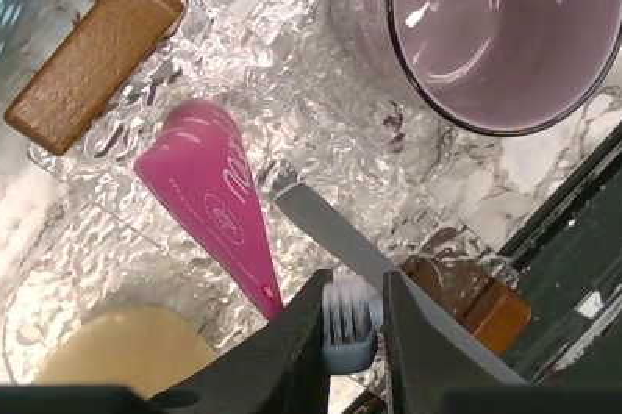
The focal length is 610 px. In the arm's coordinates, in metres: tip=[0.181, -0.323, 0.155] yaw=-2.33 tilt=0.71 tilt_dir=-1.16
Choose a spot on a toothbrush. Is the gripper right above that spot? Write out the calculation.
Toothbrush: at (296, 199)
Spot straight below the gripper: (358, 285)
Gap right in the picture ≈ -0.001 m
Gap up in the picture ≈ 0.005 m
Picture right, in the arm's axes = (cos(yaw), sin(yaw)) = (cos(-2.33), sin(-2.33)) = (-0.688, -0.725)
Picture up, in the arm's axes = (-sin(yaw), cos(yaw)) = (0.725, -0.688)
Move = gap right × picture right + gap up × picture up = -0.001 × (-0.688, -0.725) + 0.005 × (0.725, -0.688) = (0.004, -0.003) m
Goal = tip + move = (0.181, -0.323) + (0.004, -0.003) = (0.185, -0.326) m
Length of the move = √(0.004² + (-0.003)²) = 0.005 m
Lined up (within 0.02 m)? 0.005 < 0.02, so yes
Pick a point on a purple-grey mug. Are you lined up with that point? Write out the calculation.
Purple-grey mug: at (483, 0)
Spot straight below the gripper: (358, 285)
Gap right in the picture ≈ 0.095 m
Gap up in the picture ≈ 0.081 m
Picture right, in the arm's axes = (cos(yaw), sin(yaw)) = (cos(-2.33), sin(-2.33)) = (-0.688, -0.725)
Picture up, in the arm's axes = (-sin(yaw), cos(yaw)) = (0.725, -0.688)
Move = gap right × picture right + gap up × picture up = 0.095 × (-0.688, -0.725) + 0.081 × (0.725, -0.688) = (-0.007, -0.125) m
Goal = tip + move = (0.181, -0.323) + (-0.007, -0.125) = (0.174, -0.448) m
Length of the move = √((-0.007)² + (-0.125)²) = 0.125 m
Lined up (within 0.02 m)? 0.125 ≥ 0.02, so no
